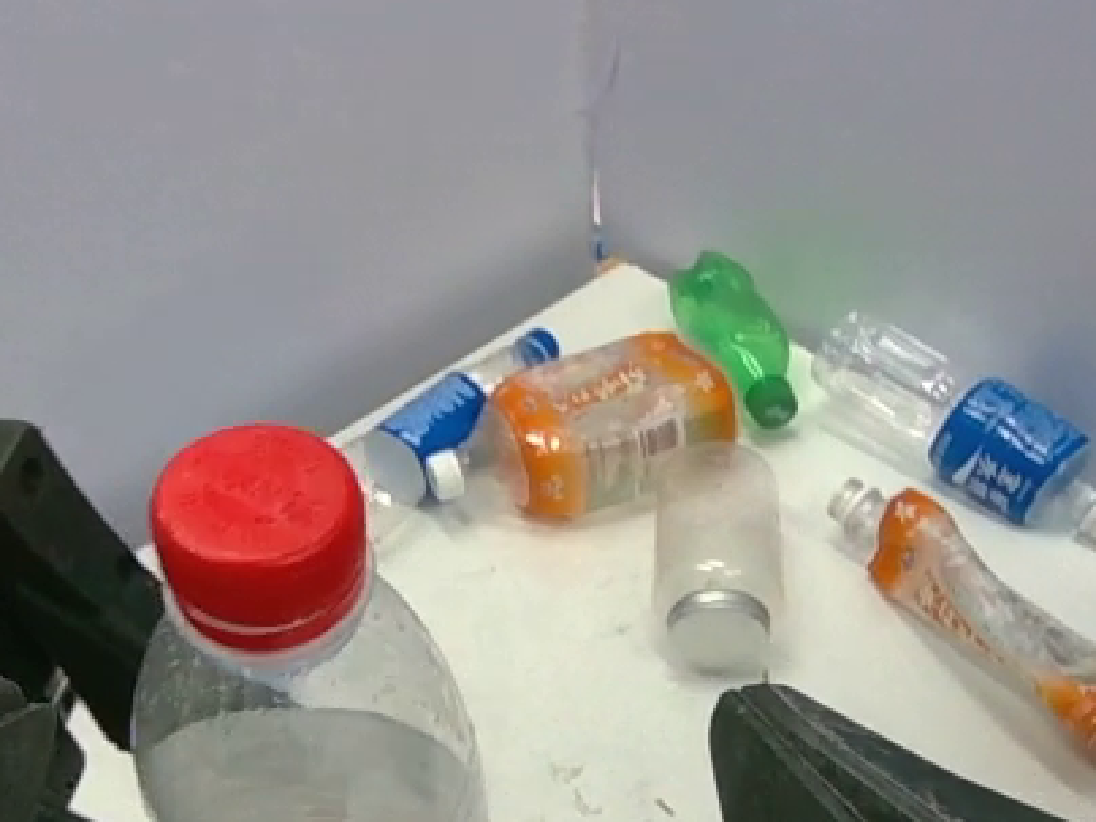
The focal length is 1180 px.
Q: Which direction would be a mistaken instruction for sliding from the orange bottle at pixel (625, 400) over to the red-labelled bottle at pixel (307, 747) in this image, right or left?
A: Right
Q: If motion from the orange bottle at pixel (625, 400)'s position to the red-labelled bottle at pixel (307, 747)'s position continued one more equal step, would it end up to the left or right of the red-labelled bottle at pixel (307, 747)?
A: Left
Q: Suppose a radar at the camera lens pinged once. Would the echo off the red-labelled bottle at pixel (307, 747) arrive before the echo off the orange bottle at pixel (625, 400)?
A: Yes
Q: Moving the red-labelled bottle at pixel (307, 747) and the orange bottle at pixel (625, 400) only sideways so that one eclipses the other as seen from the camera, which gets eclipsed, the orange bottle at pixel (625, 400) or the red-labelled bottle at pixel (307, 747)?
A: The orange bottle
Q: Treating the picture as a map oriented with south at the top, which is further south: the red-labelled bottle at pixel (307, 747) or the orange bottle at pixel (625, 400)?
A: The orange bottle
